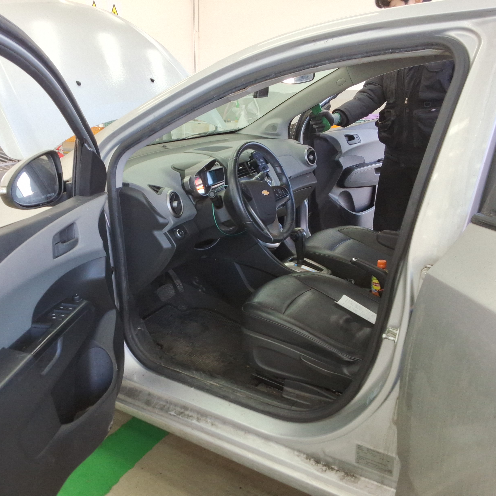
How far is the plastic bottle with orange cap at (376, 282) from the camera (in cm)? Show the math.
Edge pixels: (383, 259), (375, 295)
Real size ≈ 14.7 cm
Apparent size = √((383 - 375)² + (295 - 259)²) = 37 px
Focal length ≈ 530 px
Distance = focal length × real size / apparent size = 530 × 14.7 / 37 = 210.6 cm
